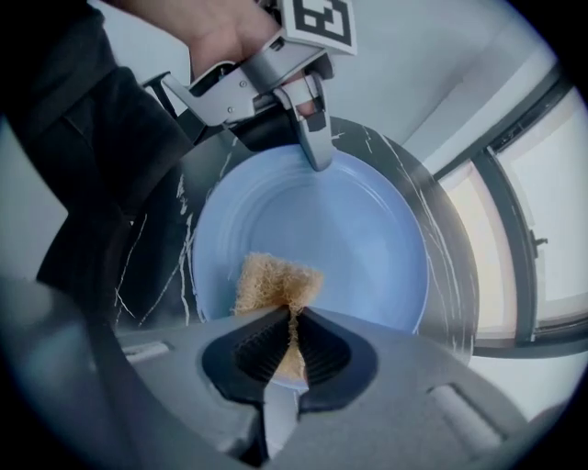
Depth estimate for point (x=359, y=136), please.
approx. 262 mm
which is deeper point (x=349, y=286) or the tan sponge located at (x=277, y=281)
point (x=349, y=286)
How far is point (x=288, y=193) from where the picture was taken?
approx. 158 mm
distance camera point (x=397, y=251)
approx. 159 mm
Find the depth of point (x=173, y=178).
approx. 142 mm
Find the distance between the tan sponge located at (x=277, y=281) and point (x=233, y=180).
approx. 106 mm
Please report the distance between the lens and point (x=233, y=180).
approx. 128 mm
